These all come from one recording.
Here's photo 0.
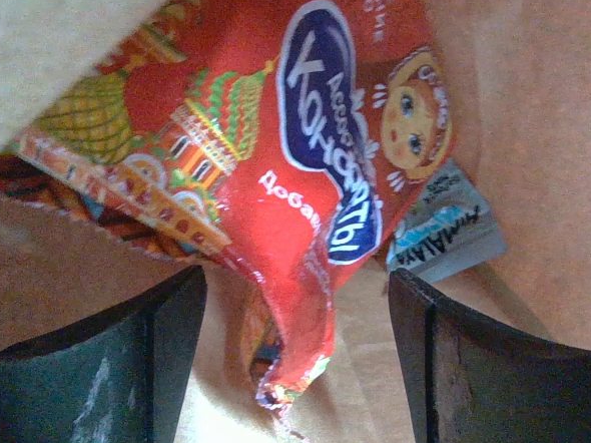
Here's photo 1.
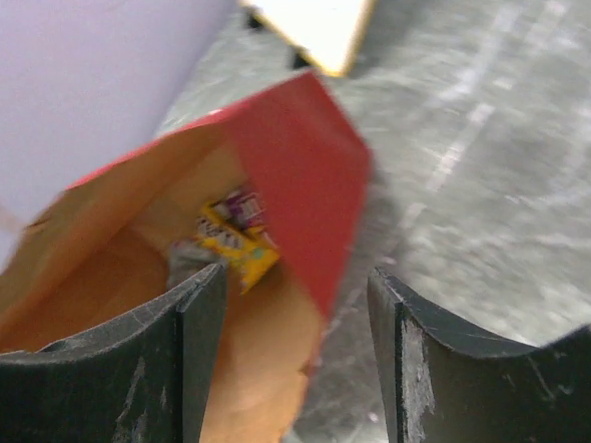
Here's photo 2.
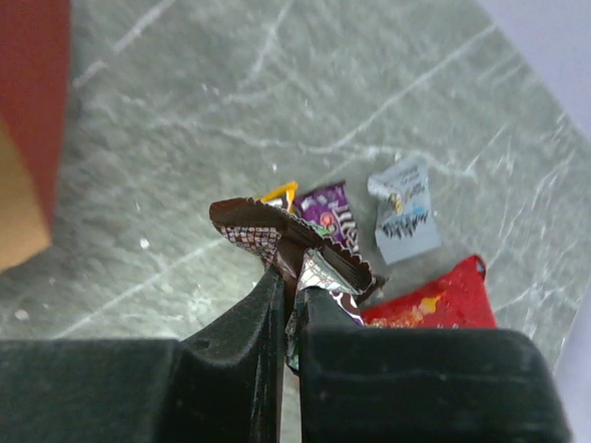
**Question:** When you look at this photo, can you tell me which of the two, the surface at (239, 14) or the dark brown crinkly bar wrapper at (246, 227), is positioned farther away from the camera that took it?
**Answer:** surface at (239, 14)

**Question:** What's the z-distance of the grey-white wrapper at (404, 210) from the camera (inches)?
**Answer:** 15.5

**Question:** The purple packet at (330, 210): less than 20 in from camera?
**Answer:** yes

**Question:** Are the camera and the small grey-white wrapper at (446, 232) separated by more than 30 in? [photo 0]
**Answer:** no

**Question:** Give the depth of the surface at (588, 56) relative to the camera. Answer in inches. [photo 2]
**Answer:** 18.4

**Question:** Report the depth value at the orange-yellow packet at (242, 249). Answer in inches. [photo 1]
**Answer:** 17.9

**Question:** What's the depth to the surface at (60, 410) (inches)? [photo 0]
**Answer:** 2.5

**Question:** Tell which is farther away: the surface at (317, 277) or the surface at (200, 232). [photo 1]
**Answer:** surface at (200, 232)

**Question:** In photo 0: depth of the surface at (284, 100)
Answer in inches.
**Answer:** 5.0

